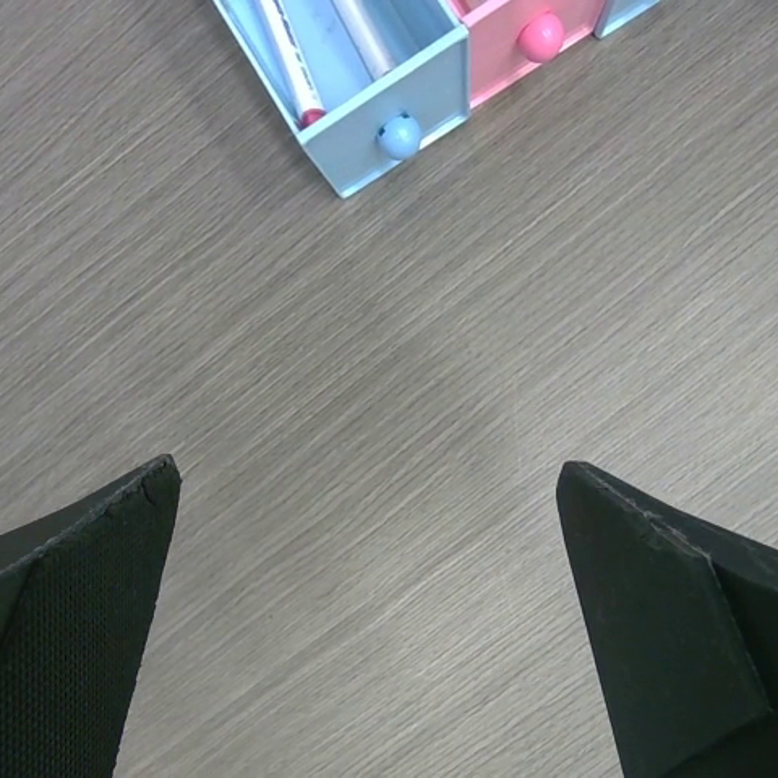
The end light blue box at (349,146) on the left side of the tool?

yes

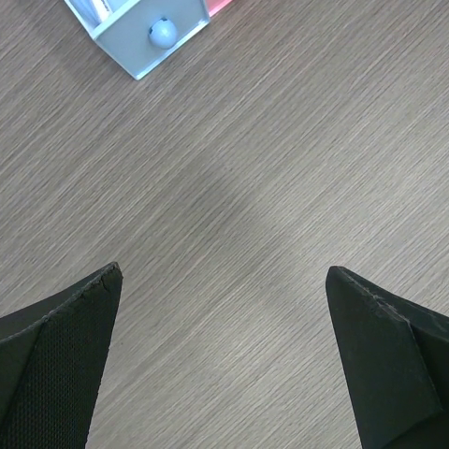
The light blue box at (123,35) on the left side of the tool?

yes

